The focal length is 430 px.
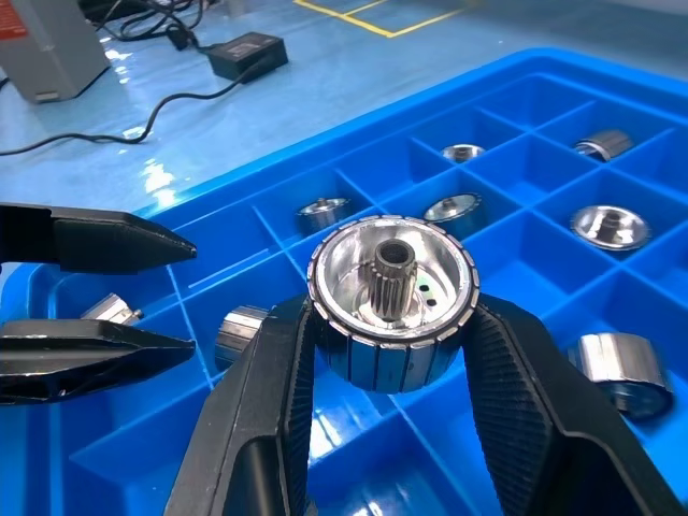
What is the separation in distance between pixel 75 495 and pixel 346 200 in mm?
161

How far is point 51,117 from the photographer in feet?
1.52

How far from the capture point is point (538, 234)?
0.19 m

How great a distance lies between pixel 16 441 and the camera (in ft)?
0.42

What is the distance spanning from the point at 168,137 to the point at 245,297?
25.8 centimetres

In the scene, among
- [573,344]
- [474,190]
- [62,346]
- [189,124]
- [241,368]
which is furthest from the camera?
[189,124]

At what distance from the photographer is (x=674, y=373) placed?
154 millimetres

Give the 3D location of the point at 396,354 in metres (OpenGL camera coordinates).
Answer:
(0.011, -0.018, -0.082)

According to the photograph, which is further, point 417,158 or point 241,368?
point 417,158

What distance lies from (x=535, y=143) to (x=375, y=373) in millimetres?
182

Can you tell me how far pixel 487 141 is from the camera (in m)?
0.24

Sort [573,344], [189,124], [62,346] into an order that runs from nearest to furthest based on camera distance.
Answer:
[62,346] → [573,344] → [189,124]

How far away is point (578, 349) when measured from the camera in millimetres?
151

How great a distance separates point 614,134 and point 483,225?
86mm

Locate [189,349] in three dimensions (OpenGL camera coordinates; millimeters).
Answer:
(-47, -29, -134)

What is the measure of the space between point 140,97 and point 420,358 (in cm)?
48.7

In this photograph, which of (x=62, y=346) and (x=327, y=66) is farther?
(x=327, y=66)

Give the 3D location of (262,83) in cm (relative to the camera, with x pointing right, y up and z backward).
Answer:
(-7.7, 18.0, -43.1)

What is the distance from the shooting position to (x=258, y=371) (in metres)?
0.07

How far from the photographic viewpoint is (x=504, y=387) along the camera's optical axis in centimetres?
7.2

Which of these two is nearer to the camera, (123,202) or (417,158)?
(417,158)

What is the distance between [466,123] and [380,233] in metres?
0.17

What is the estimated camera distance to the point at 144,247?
0.16 meters
